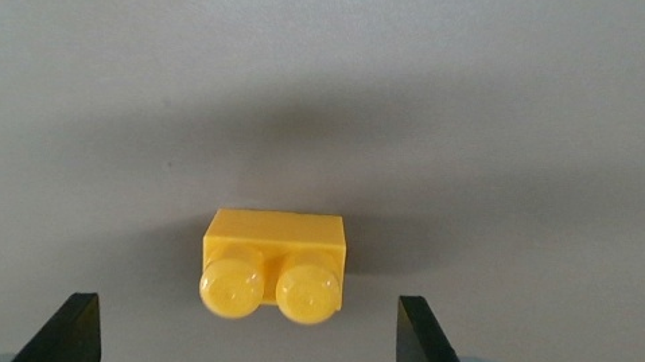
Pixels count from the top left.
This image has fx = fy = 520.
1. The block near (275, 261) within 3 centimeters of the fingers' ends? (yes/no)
No
